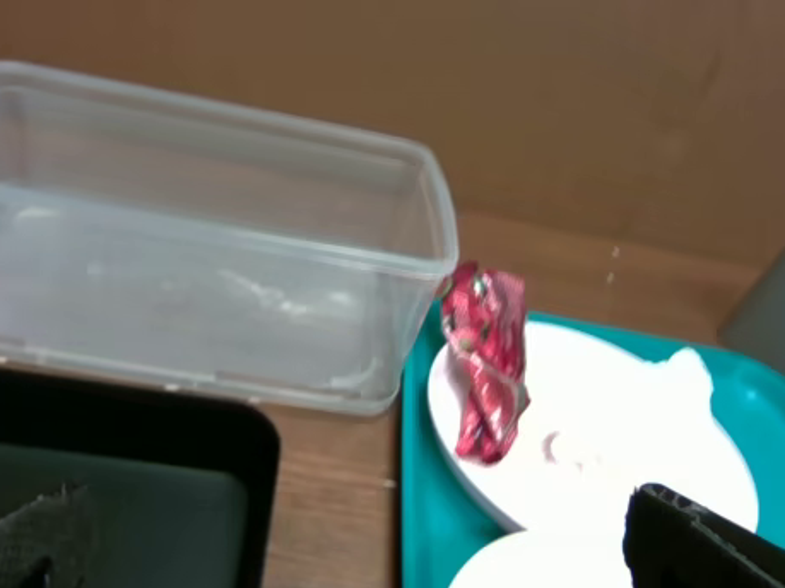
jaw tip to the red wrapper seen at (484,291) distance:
27 cm.
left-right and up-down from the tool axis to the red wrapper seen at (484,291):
Right 8 cm; down 7 cm.
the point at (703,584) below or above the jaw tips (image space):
Below.
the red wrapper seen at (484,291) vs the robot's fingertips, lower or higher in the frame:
Higher.
